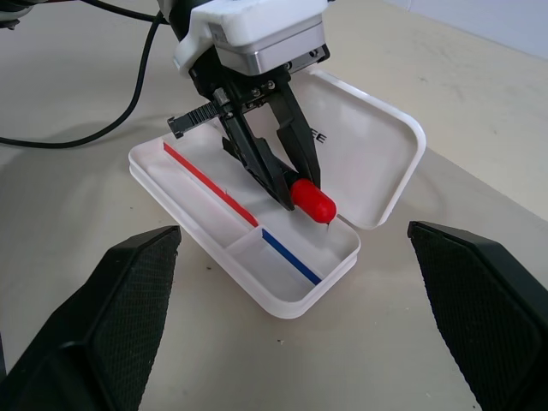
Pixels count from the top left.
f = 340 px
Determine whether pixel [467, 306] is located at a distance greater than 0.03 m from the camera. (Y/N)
Y
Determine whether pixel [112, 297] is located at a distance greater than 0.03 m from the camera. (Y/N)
Y
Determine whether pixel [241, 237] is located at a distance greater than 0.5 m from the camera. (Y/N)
N
